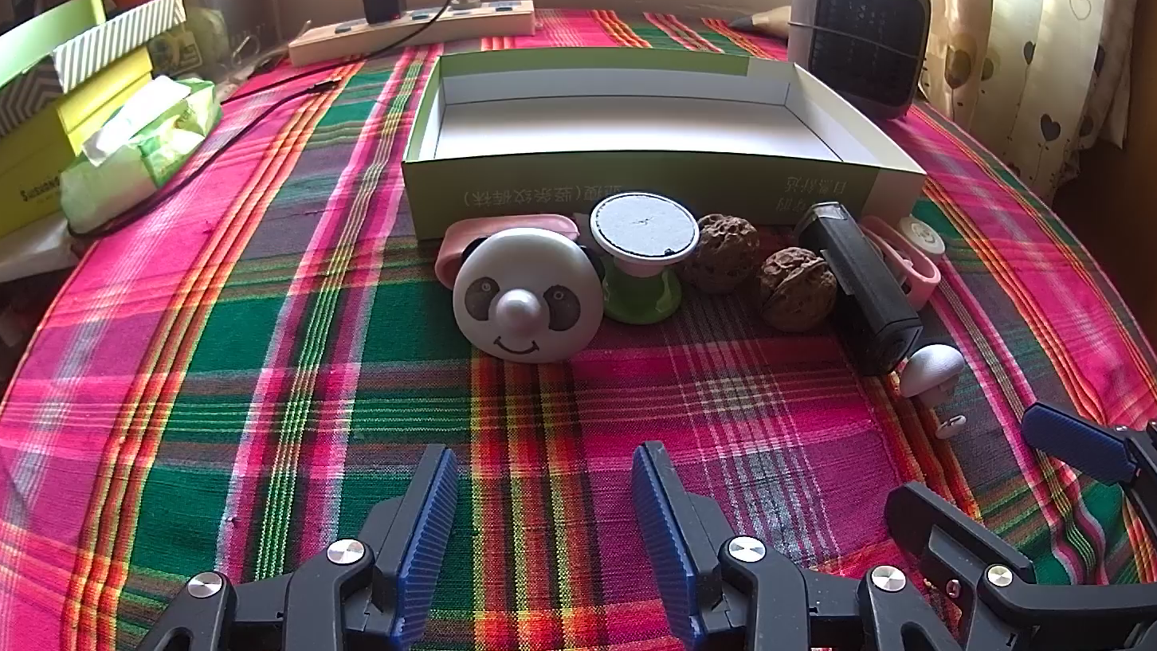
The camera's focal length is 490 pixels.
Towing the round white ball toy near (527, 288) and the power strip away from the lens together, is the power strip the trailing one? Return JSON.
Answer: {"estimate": "no"}
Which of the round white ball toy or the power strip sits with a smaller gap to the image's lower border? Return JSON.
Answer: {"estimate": "the round white ball toy"}
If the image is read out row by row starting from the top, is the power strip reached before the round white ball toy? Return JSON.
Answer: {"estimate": "yes"}
